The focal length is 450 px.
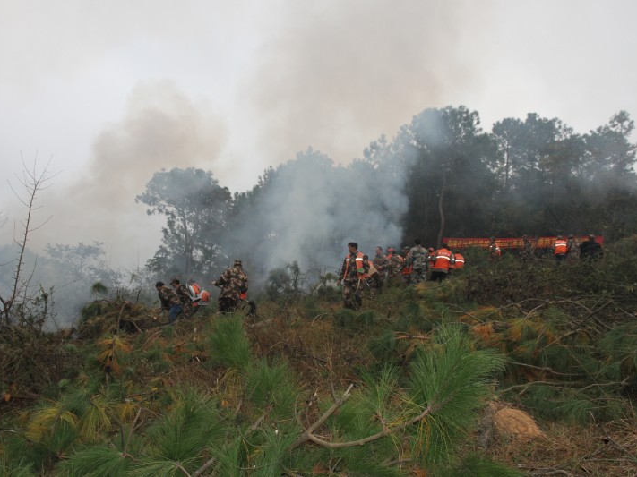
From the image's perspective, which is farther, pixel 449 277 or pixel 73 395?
pixel 449 277

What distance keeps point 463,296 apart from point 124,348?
17.7 ft

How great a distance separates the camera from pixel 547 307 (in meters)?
5.34

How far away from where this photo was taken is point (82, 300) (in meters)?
13.8

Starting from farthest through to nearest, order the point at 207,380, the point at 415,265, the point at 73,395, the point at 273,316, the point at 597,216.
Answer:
the point at 597,216
the point at 415,265
the point at 273,316
the point at 207,380
the point at 73,395

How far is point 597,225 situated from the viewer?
2063cm

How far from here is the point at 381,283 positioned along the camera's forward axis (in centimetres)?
1174

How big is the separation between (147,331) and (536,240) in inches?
515

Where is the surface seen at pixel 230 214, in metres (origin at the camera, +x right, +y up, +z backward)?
(-5.00, 1.37, -25.25)

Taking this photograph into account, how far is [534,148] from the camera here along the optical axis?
2828 centimetres

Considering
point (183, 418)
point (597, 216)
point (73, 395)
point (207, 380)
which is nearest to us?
point (183, 418)

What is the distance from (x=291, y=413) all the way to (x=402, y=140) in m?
24.9

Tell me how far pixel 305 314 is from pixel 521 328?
176 inches

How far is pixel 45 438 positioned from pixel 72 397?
0.39 metres

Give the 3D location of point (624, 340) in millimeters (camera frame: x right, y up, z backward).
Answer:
(2503, -835, -3728)

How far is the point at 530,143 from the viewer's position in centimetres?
2866

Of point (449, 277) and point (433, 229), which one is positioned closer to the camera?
point (449, 277)

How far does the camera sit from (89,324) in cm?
837

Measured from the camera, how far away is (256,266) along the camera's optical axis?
922 inches

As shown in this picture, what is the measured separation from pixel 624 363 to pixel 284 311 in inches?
220

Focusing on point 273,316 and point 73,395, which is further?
point 273,316

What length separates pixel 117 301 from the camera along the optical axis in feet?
27.8

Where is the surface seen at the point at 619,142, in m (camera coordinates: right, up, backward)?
(16.90, 5.39, -25.62)
